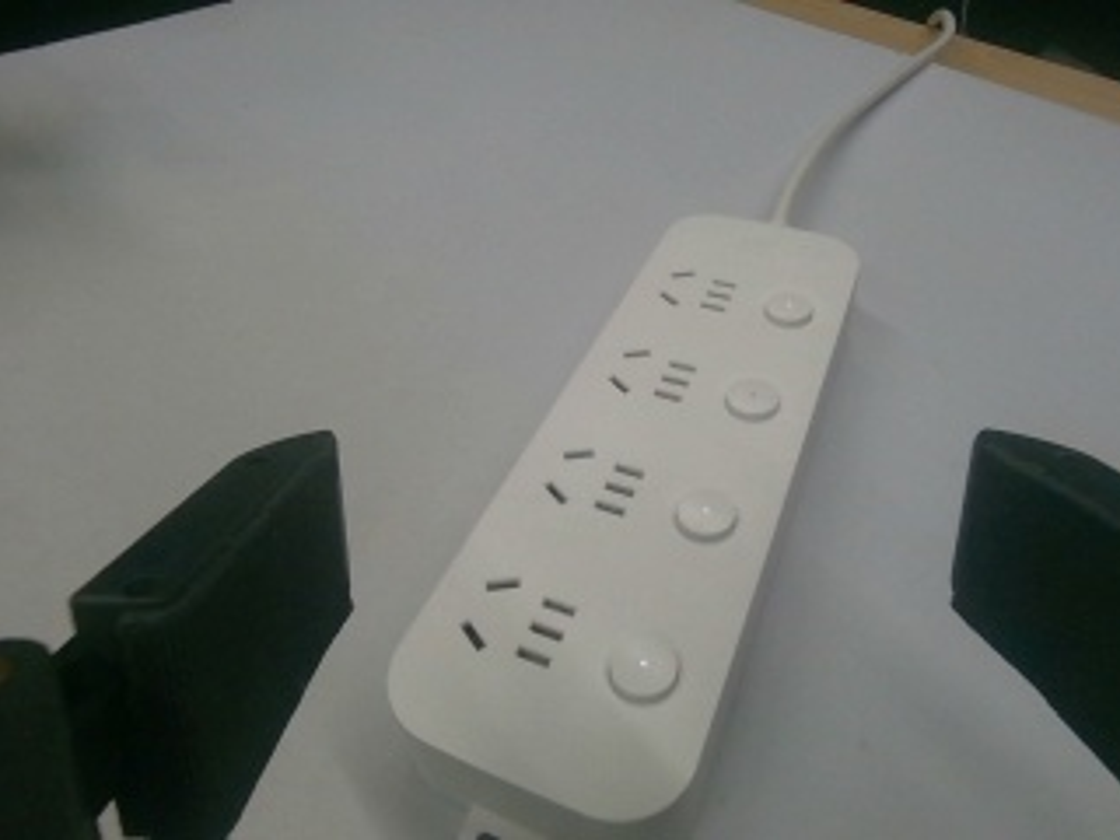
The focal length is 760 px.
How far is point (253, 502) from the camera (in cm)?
7.6
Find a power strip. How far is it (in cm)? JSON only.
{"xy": [561, 666], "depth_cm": 15.8}
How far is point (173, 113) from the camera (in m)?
0.43
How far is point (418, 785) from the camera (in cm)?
17.3
